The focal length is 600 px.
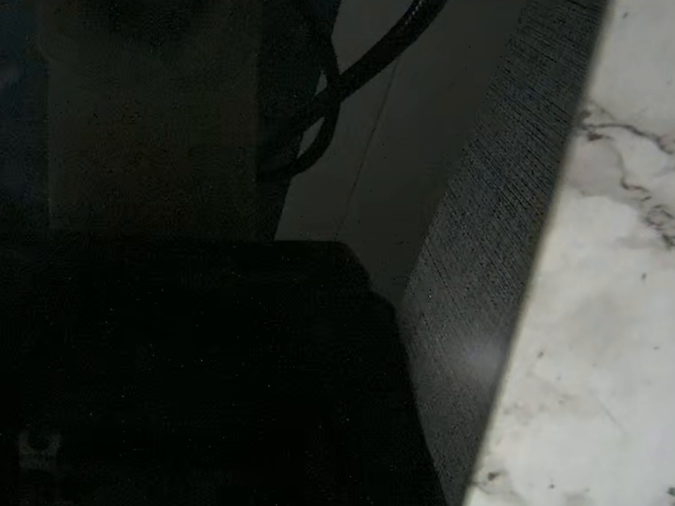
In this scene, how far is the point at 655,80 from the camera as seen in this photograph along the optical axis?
19.5 centimetres

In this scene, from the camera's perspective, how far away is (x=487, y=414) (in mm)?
209

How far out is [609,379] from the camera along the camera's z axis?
22.2 cm

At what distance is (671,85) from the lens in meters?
0.197

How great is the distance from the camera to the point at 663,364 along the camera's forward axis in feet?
0.746

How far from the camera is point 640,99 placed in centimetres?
19.5
